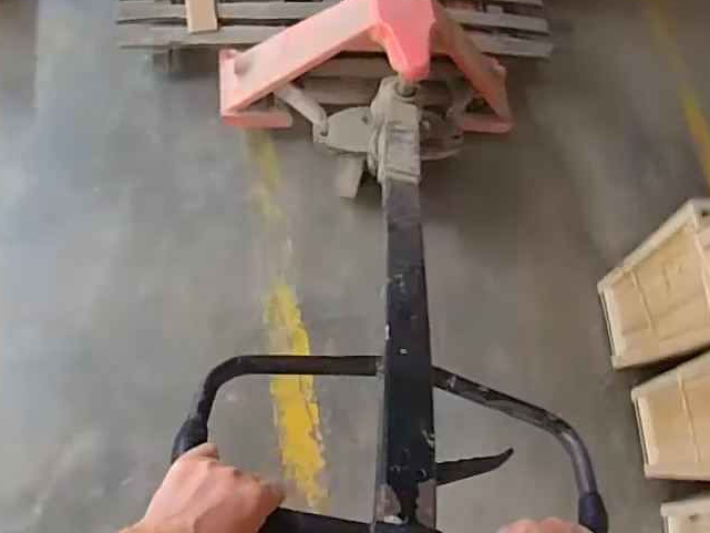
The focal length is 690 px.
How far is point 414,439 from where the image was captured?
0.582 metres

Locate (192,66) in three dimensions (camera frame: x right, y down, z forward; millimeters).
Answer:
(-375, -479, 1542)

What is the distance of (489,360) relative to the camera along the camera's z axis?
1.448 meters

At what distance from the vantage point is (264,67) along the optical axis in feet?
4.236

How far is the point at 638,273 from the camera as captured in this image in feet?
4.401

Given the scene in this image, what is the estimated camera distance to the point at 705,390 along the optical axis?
3.823 feet

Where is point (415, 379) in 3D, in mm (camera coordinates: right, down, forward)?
(59, 107, 648)

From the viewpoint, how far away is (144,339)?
52.71 inches

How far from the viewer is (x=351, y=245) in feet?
4.815

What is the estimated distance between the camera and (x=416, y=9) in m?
1.125

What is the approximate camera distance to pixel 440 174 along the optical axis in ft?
5.075
